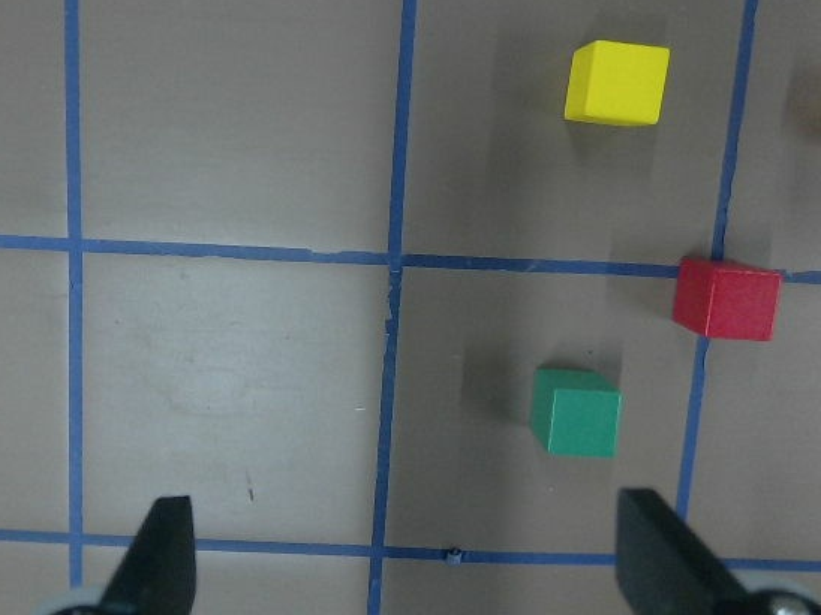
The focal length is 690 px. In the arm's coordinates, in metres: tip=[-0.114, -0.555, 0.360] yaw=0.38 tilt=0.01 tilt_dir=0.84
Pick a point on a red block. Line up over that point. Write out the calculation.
Red block: at (725, 300)
Going straight down, the gripper lands at: (359, 283)
Offset right in the picture ≈ 0.249 m
Offset up in the picture ≈ -0.011 m
Picture right, in the arm's axes = (cos(yaw), sin(yaw)) = (cos(0.38), sin(0.38)) = (0.929, 0.371)
Picture up, in the arm's axes = (-sin(yaw), cos(yaw)) = (-0.371, 0.929)
Move = offset right × picture right + offset up × picture up = 0.249 × (0.929, 0.371) + (-0.011) × (-0.371, 0.929) = (0.235, 0.082) m
Target = tip + move = (-0.114, -0.555) + (0.235, 0.082) = (0.121, -0.473) m
Length of the move = √(0.235² + 0.082²) = 0.249 m
Lined up before moving (within 0.02 m)? 0.249 ≥ 0.02, so no
